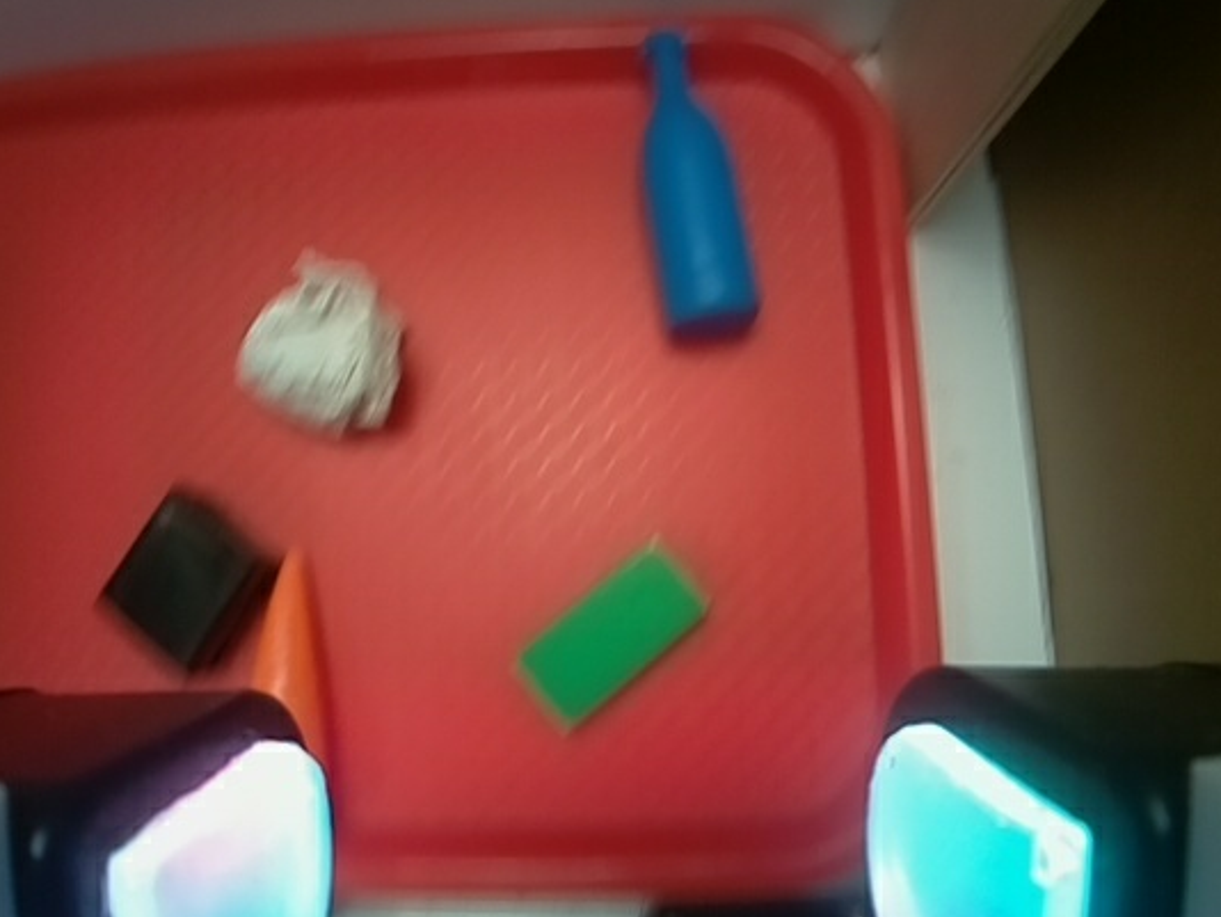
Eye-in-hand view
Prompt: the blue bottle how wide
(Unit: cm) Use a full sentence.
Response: The real width of the blue bottle is roughly 2.8 centimeters.

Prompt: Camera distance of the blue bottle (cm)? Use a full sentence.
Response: In this image, the depth of the blue bottle is roughly 24.0 centimeters.

